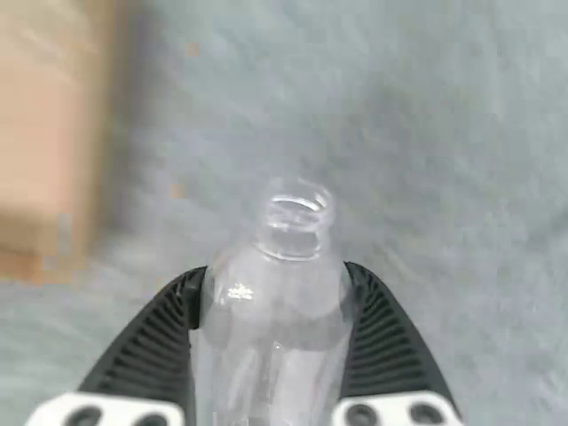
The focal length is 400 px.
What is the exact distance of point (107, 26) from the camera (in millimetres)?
227

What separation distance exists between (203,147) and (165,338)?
16.0 centimetres

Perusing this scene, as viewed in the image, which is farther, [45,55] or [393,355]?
[45,55]

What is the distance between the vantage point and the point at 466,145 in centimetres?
26.4

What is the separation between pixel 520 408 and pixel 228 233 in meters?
0.242

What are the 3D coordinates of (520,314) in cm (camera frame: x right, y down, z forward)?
(15.9, 7.0, 28.0)

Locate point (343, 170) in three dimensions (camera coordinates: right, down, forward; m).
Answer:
(0.033, -0.027, 0.254)

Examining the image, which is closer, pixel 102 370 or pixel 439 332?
pixel 102 370

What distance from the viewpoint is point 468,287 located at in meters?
0.273

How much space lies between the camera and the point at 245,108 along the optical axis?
0.242 metres

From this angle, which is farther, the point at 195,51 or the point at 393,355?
the point at 195,51

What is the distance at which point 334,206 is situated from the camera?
25.4 centimetres

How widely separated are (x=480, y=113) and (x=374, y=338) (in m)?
0.217

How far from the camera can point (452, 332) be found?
0.898ft

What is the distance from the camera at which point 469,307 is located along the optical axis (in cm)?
27.4

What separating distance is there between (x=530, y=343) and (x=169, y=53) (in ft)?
1.004

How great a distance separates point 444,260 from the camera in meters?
0.269
